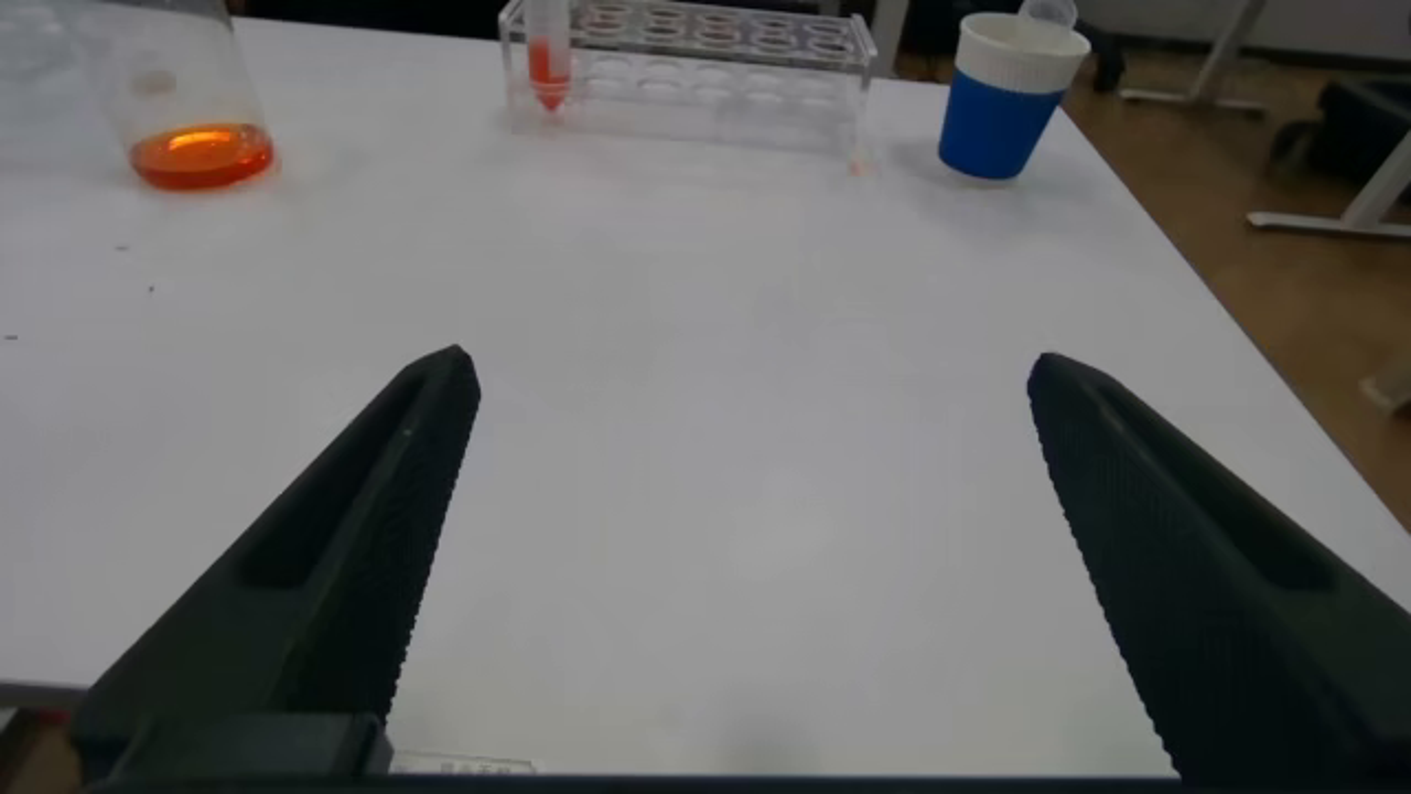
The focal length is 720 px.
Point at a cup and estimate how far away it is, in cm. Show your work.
Position in the image: (155, 45)
Edges: (103, 105), (239, 59)
Size in the image = sqrt((239 - 103)^2 + (105 - 59)^2) = 144 px
Real size: about 7.2 cm
Depth = focal length * real size / size in the image = 720 * 7.2 / 144 = 36.0 cm
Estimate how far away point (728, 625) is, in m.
0.242
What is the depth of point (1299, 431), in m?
0.333
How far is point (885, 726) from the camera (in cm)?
22.1
